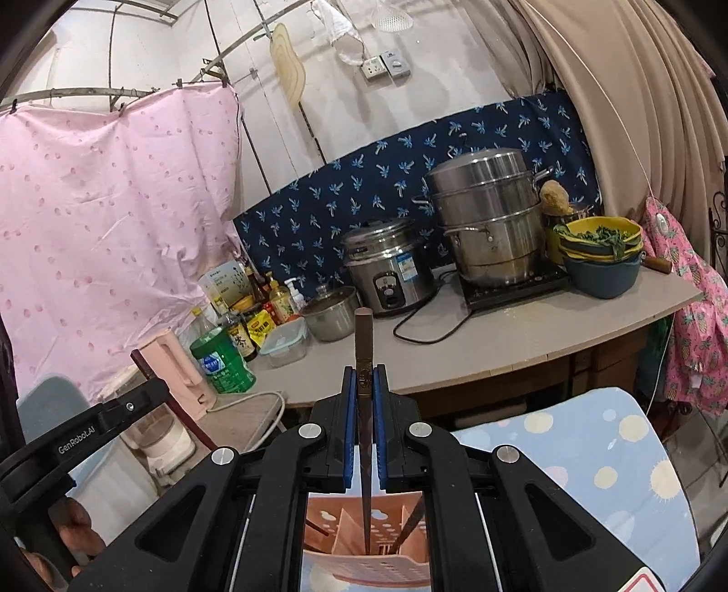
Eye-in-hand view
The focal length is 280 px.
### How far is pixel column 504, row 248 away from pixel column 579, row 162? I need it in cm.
approx 52.4 centimetres

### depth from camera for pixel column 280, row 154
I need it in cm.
It's about 105.9 centimetres away.

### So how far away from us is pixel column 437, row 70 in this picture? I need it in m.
Approximately 0.796 metres.

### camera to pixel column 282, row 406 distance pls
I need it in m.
The depth is 0.549 metres.

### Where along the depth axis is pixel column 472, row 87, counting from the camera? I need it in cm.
Looks like 79.9 centimetres.

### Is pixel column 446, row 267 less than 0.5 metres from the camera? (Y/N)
N.

